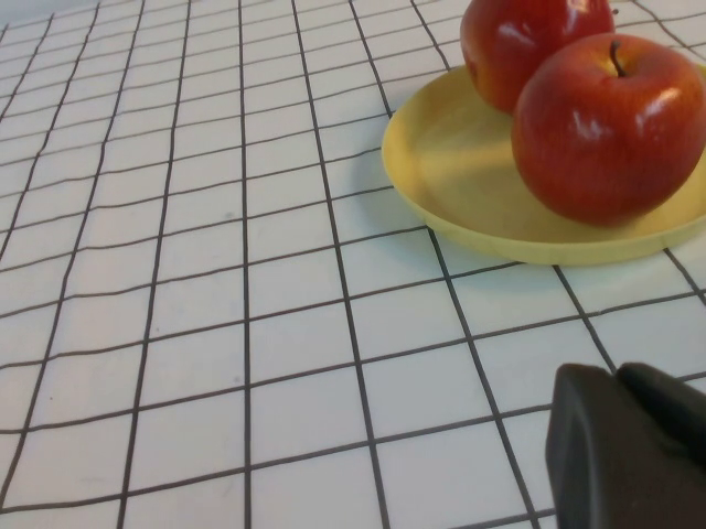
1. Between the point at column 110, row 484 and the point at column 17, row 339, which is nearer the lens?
the point at column 110, row 484
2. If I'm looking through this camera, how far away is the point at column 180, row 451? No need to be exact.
27 cm
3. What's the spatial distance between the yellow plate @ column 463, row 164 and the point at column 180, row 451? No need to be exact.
21 cm
